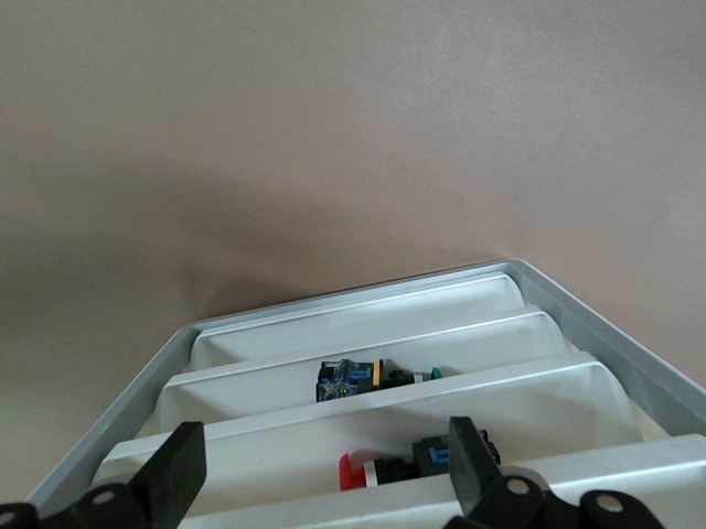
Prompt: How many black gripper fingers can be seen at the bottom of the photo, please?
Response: Two black gripper fingers can be seen.

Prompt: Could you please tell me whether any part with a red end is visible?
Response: Yes, a part with a red end is lying in one of the white compartments.

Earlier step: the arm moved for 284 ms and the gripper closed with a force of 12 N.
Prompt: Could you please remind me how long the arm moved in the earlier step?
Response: 284 ms

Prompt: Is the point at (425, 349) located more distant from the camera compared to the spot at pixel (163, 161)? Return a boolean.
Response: false

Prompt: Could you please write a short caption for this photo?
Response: A grey-framed rack of white compartments holds small electrical-looking parts in front of a plain beige surface.

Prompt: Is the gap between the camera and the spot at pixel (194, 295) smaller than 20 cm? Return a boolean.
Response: false

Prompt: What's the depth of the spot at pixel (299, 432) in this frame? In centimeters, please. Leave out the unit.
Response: 20.8

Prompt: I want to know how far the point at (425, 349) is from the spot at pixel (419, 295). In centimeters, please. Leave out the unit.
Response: 7.1

